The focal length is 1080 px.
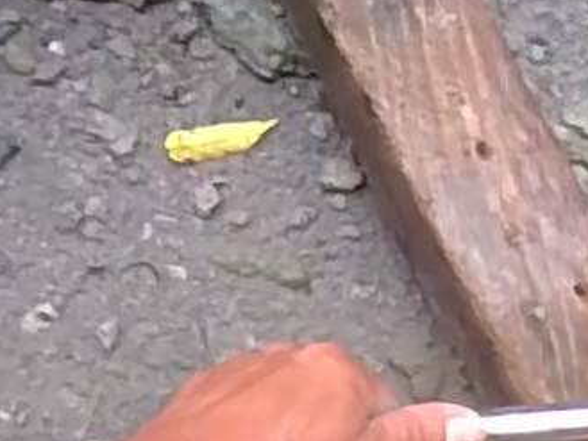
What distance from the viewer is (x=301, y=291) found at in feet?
1.774

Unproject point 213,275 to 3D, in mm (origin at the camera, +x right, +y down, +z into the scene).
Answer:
(-40, 27, 535)

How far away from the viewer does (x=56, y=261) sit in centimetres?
52.4

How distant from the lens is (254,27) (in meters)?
0.540

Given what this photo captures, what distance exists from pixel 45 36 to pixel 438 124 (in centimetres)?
20.4

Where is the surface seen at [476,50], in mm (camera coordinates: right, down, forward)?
(83, -78, 496)

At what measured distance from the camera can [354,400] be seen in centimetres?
43.5

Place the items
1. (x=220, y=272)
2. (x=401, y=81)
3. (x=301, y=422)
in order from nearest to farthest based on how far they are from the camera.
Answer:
(x=301, y=422), (x=401, y=81), (x=220, y=272)

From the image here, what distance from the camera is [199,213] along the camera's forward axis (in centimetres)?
53.8

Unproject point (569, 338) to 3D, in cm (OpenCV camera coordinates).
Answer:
(12.1, 5.2, 48.2)

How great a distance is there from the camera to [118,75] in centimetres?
54.3

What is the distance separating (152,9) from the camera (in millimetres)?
553

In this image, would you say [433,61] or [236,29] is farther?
[236,29]

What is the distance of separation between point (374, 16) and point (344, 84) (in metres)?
0.033

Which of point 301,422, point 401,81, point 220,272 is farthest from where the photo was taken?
point 220,272

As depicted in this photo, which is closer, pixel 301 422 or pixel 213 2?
pixel 301 422

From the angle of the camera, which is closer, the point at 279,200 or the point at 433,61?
the point at 433,61

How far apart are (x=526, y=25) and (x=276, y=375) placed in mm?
249

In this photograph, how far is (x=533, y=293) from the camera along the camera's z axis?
0.482 m

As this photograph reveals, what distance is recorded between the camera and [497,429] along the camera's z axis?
0.448 m

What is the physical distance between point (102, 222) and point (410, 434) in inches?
7.36

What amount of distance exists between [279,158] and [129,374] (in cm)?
13.0

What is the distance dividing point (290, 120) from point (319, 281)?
8.2 cm
